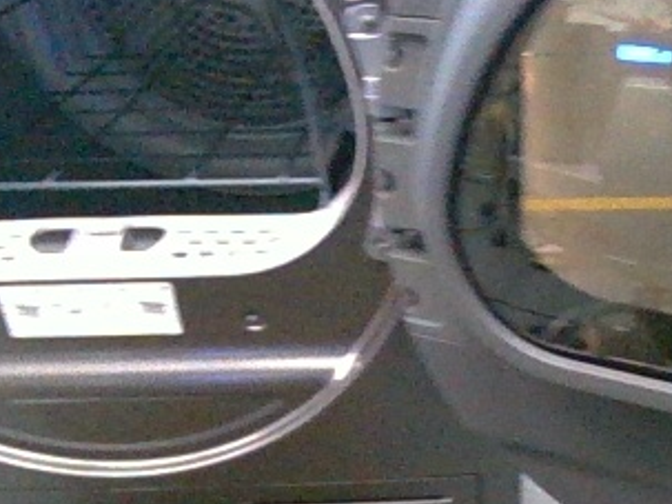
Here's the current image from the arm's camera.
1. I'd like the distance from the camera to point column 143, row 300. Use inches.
25.1 inches.
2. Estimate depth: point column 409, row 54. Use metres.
0.430 metres.
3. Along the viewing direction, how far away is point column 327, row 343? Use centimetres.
61.9 centimetres.
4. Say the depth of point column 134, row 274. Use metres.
0.633 metres.
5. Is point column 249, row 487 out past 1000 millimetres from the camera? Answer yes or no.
No.
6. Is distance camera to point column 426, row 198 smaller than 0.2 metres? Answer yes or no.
No.
